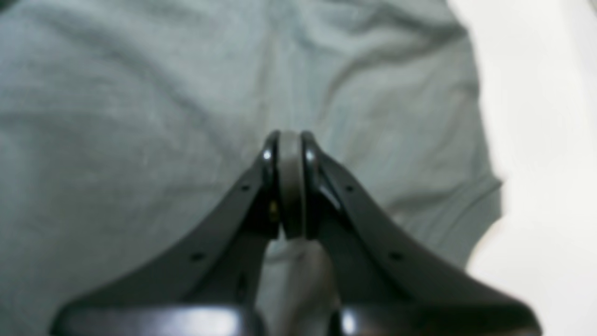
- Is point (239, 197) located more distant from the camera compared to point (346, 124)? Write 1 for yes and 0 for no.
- 0
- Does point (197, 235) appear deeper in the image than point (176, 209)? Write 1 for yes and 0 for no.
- 0
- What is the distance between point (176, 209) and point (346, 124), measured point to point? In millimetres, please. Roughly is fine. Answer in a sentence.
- Measured point to point, point (176, 209) and point (346, 124) are 126 millimetres apart.
